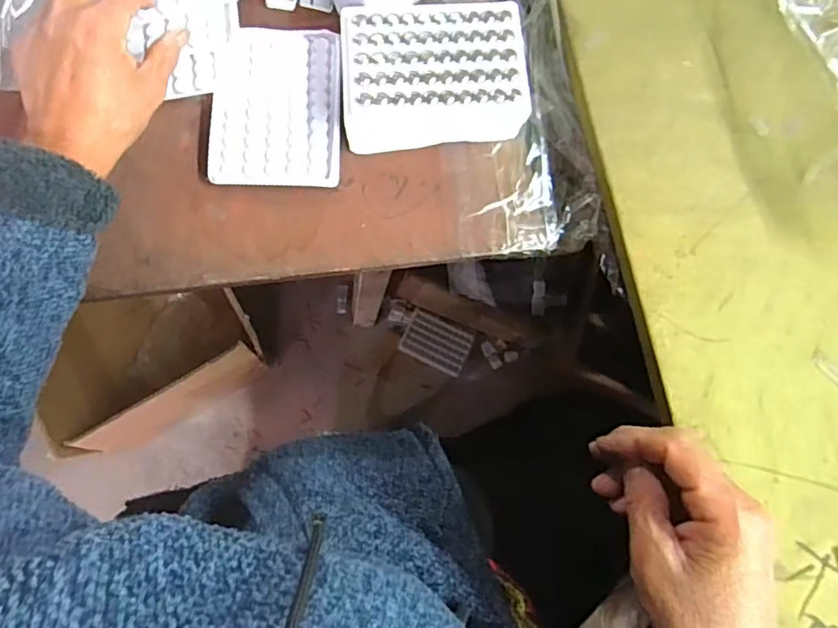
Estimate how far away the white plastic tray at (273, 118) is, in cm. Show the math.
Edges: (271, 29), (271, 187)
Real size ≈ 12.0 cm
Size in the image = 187 - 29 = 158 px
Focal length ≈ 580 px
Distance from the camera = focal length × real size / size in the image = 580 × 12.0 / 158 = 44.1 cm
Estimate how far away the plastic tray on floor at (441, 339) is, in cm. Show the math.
Edges: (403, 329), (468, 358)
Real size ≈ 13.6 cm
Size in the image = √((468 - 403)² + (358 - 329)²) = 71 px
Distance from the camera = focal length × real size / size in the image = 580 × 13.6 / 71 = 111.1 cm
